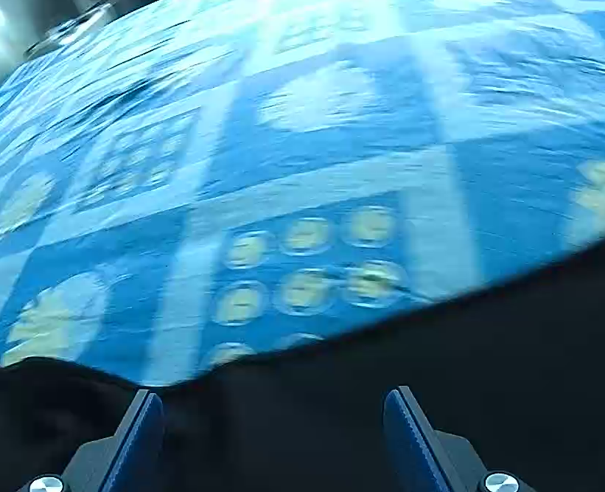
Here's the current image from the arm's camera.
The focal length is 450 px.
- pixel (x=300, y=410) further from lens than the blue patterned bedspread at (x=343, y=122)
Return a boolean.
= False
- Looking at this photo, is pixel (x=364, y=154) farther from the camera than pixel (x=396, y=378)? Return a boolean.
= True
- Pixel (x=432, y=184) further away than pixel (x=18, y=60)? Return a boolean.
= False
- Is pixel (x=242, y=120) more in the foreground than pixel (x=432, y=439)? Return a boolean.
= False
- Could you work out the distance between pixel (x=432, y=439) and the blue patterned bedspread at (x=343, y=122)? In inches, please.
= 13.4
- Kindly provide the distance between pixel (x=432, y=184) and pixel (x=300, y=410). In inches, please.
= 7.1
